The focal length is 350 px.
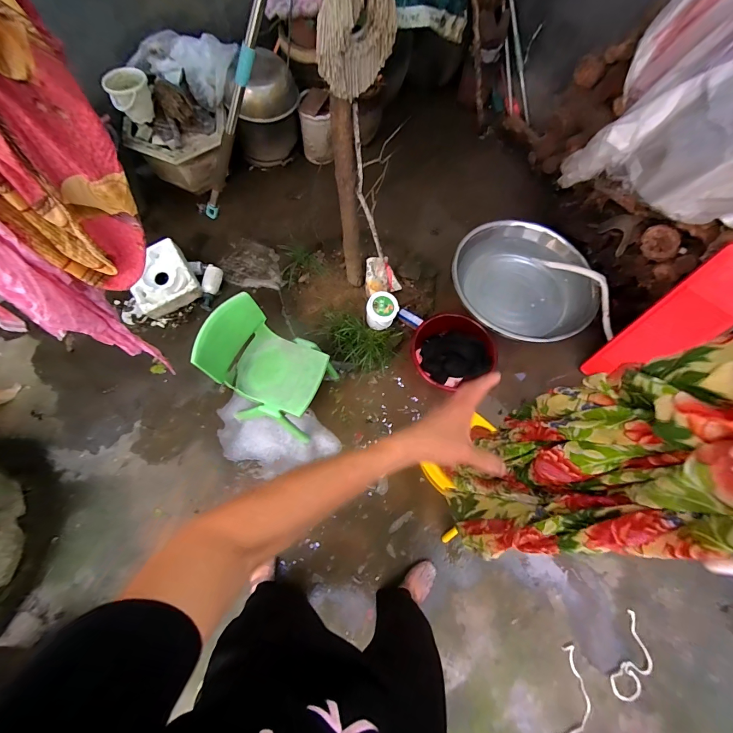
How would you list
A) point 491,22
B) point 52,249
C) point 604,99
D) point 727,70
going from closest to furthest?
point 52,249 → point 727,70 → point 604,99 → point 491,22

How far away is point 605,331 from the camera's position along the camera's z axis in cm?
151.6

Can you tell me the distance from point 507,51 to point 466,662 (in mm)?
2688

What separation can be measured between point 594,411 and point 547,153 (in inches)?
72.94

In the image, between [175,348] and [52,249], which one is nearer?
[52,249]

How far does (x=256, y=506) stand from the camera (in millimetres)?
310

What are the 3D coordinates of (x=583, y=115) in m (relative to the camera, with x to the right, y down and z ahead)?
(0.962, -1.115, 1.566)

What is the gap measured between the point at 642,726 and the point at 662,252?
1.552 metres

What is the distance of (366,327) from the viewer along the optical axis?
1.478 metres

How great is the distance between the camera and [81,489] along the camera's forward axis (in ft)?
4.018

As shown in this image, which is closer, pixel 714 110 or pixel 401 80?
pixel 714 110

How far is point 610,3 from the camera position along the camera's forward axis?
1481 mm

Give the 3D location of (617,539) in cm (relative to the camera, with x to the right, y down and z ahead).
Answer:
(23.1, 15.9, 32.4)

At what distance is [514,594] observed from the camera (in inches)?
47.84

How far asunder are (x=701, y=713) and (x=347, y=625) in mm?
1062

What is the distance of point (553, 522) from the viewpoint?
0.402m

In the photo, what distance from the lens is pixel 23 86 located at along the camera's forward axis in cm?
52.3

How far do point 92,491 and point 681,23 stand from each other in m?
2.451

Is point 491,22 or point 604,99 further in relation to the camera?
point 491,22

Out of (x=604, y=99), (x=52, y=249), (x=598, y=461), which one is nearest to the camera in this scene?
(x=598, y=461)

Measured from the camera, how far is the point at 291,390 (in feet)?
3.973

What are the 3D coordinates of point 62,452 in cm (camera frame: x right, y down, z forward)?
(-110.9, 31.4, 128.5)

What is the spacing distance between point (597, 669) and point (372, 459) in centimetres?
131.8
